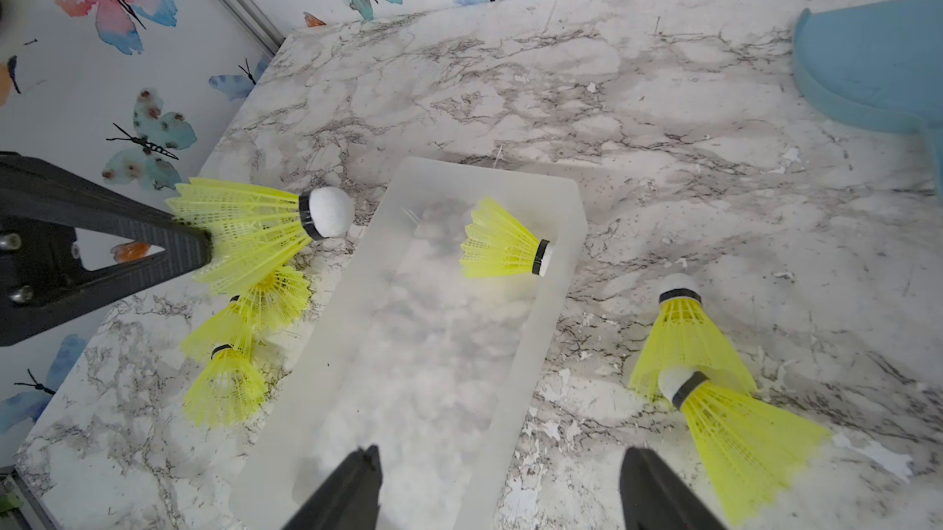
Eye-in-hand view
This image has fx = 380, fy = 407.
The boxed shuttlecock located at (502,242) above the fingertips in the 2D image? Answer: yes
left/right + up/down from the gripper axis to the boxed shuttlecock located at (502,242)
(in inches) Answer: right by 0.3 in / down by 1.3 in
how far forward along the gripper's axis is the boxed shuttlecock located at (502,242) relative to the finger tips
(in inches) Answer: 7.9 in
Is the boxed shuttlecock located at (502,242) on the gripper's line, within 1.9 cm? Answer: no
